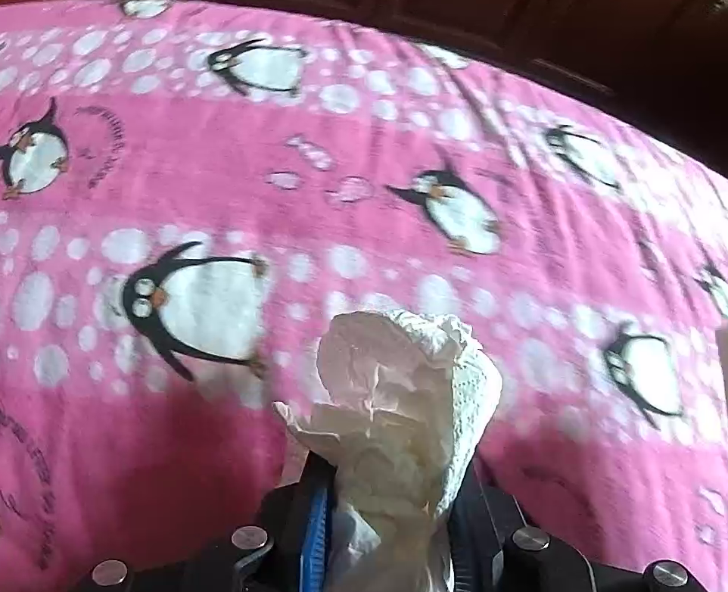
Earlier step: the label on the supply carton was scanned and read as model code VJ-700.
Prompt: The surface at <234, 457> and the crumpled white paper tissue at <410, 392>: which of them is farther from the lens?
Response: The surface at <234, 457>.

Prompt: how far apart the surface at <613, 155> and the surface at <393, 304>
(in metres)
Response: About 0.198 meters.

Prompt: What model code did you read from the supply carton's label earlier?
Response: The model code on the carton's label was VJ-700.

Prompt: how far is the surface at <559, 319> from the pink penguin tablecloth at <92, 210> in real life
(in metres)
Response: About 0.195 meters.

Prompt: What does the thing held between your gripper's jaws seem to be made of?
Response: Thin, crumpled paper

Prompt: Find the real distance, not the image one, between the surface at <687, 88> and the crumpled white paper tissue at <410, 392>. (in metres)
Response: About 1.527 meters.

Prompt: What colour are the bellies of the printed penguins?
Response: The penguins' bellies are white.

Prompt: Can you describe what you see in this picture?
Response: My gripper is holding a crumpled white paper tissue above a pink cloth printed with penguins, pale spots and small fish.

